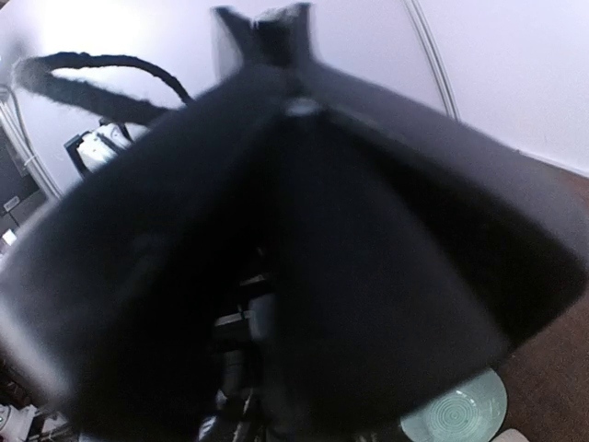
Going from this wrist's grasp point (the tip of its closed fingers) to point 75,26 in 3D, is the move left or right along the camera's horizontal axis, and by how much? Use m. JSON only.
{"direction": "left", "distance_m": 0.506}

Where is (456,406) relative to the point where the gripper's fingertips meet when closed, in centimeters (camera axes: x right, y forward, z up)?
(17.2, 17.8, -15.1)

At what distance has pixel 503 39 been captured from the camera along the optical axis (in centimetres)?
47.8

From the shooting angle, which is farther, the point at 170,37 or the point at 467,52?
the point at 467,52

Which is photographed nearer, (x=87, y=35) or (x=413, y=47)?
(x=87, y=35)

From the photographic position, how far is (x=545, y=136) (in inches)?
20.26

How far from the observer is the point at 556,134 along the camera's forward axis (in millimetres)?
482

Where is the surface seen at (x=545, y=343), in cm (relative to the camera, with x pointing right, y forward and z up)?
(30.1, 27.7, -15.3)

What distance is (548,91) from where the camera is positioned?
446 mm

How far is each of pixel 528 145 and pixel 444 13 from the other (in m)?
0.38

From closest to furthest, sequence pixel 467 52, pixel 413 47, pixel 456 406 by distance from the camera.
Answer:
pixel 456 406, pixel 467 52, pixel 413 47

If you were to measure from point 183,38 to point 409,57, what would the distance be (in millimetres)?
564

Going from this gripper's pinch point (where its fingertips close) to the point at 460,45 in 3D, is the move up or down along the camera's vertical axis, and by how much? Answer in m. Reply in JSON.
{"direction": "up", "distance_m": 0.478}

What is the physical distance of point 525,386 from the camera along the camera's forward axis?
254mm

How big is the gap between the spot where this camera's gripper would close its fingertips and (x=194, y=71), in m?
0.68

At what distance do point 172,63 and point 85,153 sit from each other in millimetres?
375

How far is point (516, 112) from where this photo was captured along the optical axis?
1.857 feet

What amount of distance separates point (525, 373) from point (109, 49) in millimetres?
921

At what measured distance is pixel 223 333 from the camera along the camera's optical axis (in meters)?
0.14

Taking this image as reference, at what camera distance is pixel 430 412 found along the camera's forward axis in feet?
0.91

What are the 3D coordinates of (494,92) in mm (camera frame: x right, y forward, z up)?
(464, 598, 299)

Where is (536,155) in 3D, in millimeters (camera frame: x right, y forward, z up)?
(545, 564, 146)

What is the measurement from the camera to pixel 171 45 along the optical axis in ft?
1.88

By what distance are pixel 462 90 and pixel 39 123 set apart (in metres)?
1.07

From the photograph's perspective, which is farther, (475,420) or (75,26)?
(75,26)

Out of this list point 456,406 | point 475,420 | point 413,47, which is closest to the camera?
point 475,420

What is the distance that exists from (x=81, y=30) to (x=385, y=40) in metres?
0.73
